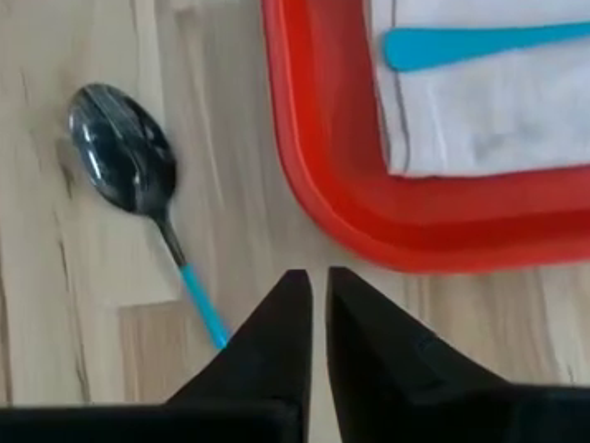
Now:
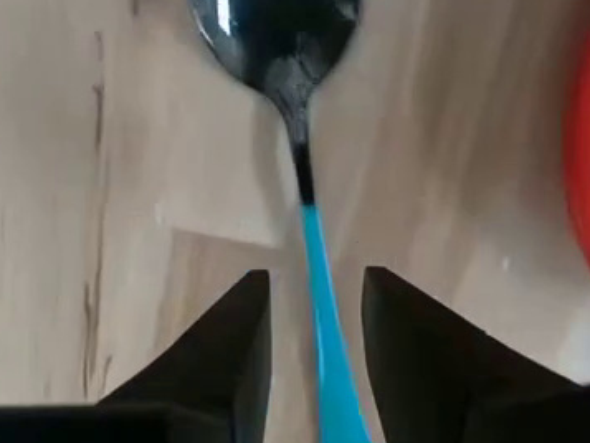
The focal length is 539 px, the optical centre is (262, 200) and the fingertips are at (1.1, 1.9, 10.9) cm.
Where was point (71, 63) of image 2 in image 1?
[44, 232]
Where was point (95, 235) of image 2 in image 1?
[75, 324]
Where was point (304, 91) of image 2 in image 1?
[163, 205]
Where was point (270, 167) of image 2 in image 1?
[160, 255]
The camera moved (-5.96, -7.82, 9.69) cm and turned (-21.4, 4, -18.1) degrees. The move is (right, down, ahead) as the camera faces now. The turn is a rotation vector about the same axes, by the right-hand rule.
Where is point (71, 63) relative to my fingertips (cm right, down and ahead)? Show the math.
Match in image 1: (44, 232)
Lens distortion: small
With the camera's turn undone = (44, 232) rotated by (21.4, -4, 18.1) degrees = (15, -60)
Disparity in y = -60 − 63 = -123 px
Pixels from centre = -60 − 200 = -260 px
Depth = (focal length × move down − pixels from centre × move ahead) / disparity = (539 × (-7.82) − (-260) × 9.69) / (-123) = (-4214.98 − (-2519.4)) / (-123) = -1695.58 / (-123) = 13.8 cm
Right of the camera = (x − centre x) × depth / focal length = (71 − 262) × 13.8 / 539 = -4.9 cm
Down from the camera = (y − centre y) × depth / focal length = (63 − 200) × 13.8 / 539 = -3.5 cm
Offset = (right, down, depth) − fingertips = (-4.9, -3.5, 13.8) − (1.1, 1.9, 10.9) = (-6.0, -5.4, 2.9) cm
Would closing now pinch that exact spot? no
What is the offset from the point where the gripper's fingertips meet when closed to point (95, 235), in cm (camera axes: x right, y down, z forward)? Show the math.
Match in image 1: (75, 324)
Lens distortion: small
With the camera's turn undone = (75, 324) rotated by (21.4, -4, 18.1) degrees = (33, 51)
Disparity in y = 51 − 235 = -184 px
Pixels from centre = 51 − 200 = -149 px
Depth = (focal length × move down − pixels from centre × move ahead) / disparity = (539 × (-7.82) − (-149) × 9.69) / (-184) = (-4214.98 − (-1443.81)) / (-184) = -2771.17 / (-184) = 15.1 cm
Right of the camera = (x − centre x) × depth / focal length = (95 − 262) × 15.1 / 539 = -4.7 cm
Down from the camera = (y − centre y) × depth / focal length = (235 − 200) × 15.1 / 539 = 1.0 cm
Offset = (right, down, depth) − fingertips = (-4.7, 1.0, 15.1) − (1.1, 1.9, 10.9) = (-5.8, -0.9, 4.2) cm
Would closing now pinch that exact spot? no
